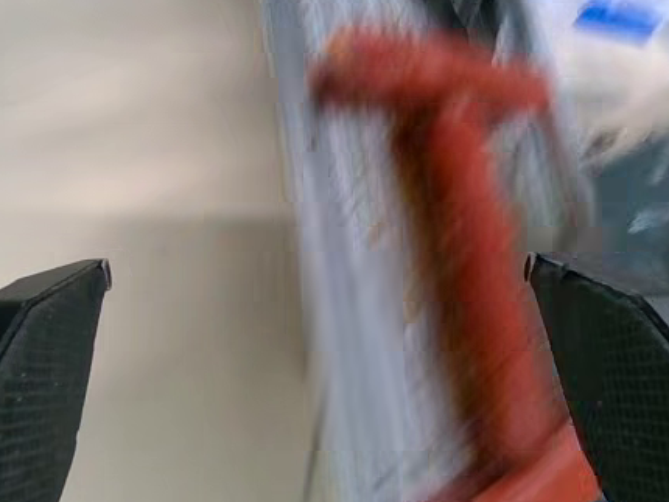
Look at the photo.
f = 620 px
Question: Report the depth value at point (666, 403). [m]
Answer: I'd say 0.071 meters.

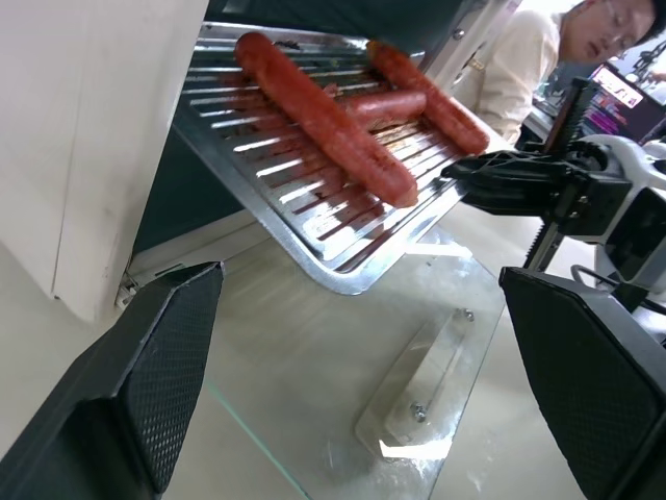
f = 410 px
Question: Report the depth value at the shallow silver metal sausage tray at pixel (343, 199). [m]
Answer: I'd say 0.176 meters.

